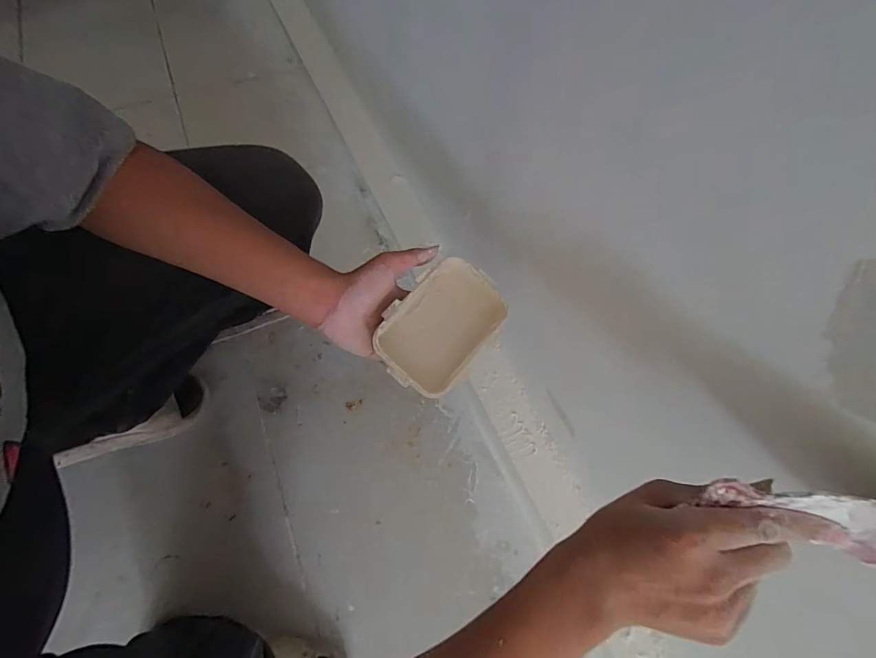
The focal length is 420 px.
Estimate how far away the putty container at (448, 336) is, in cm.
46.2
